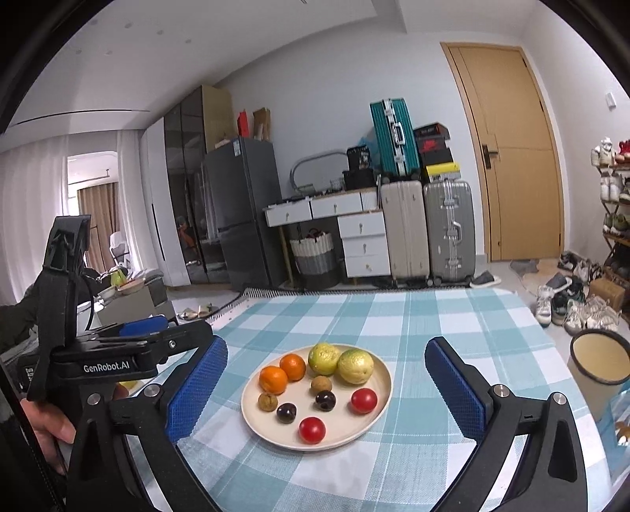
nearest to cam (pixel (x=482, y=121)|pixel (x=168, y=199)):
pixel (x=482, y=121)
pixel (x=257, y=247) distance from lens (feet):
7.2
pixel (x=198, y=437) camera depth (feet):
0.8
more distant of pixel (x=345, y=372) / pixel (x=491, y=202):
pixel (x=491, y=202)
pixel (x=257, y=247) distance from pixel (x=345, y=372) (feet):
6.7
lens-to-pixel (x=416, y=106) distance (feet):
6.0
spatial distance pixel (x=416, y=106) to pixel (x=168, y=199) (feet):
10.9
direct distance pixel (x=198, y=437)–pixel (x=491, y=202) (feet):
8.6
